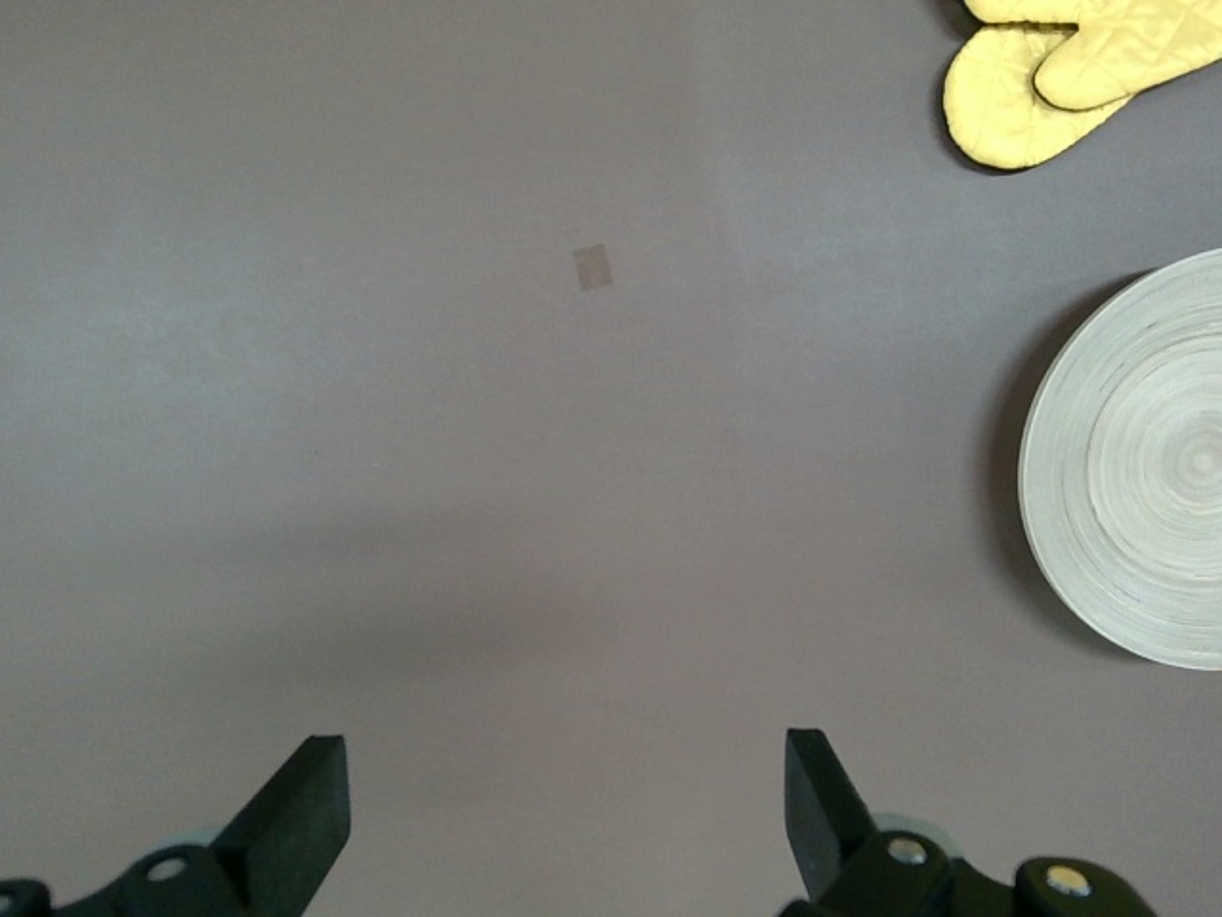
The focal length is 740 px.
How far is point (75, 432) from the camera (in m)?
0.56
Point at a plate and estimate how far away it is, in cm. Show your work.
Position in the image: (1121, 438)
Endpoints: (1120, 293), (1120, 644)
Apparent size = 644 - 293 = 351 px
Physical size ~ 25.0 cm
Depth = focal length * physical size / apparent size = 740 * 25.0 / 351 = 52.7 cm
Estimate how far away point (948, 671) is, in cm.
57.3
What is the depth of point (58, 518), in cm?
57.4
